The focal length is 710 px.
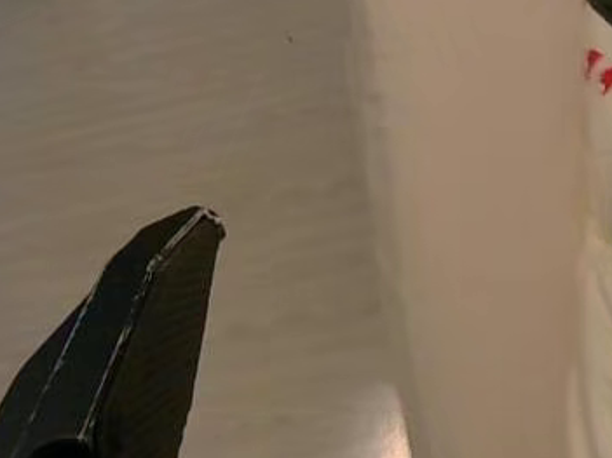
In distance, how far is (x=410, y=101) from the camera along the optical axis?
588 millimetres

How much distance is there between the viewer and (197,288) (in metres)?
0.10

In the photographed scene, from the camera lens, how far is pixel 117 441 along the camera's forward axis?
0.249 ft

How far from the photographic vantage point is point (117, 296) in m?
0.08

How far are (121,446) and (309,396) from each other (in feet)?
2.97

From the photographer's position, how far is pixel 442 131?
1.851ft

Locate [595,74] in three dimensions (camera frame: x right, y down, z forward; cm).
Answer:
(19.8, -10.5, 45.2)

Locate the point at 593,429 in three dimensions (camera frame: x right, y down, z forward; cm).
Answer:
(16.8, 11.7, 40.3)

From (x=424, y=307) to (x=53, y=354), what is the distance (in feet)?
1.48

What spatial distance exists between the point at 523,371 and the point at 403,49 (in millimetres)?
299

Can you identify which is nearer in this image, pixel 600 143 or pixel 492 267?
pixel 600 143

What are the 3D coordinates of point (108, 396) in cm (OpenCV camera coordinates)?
(-1.9, 1.6, 7.4)

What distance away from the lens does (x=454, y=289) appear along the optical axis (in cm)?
50.7

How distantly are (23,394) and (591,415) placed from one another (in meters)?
0.40

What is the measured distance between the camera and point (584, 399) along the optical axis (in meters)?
0.42

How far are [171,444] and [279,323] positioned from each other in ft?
3.06

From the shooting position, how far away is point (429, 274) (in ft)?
1.71

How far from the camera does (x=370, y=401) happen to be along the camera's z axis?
93.0 cm

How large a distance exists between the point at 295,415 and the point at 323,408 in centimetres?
3.8
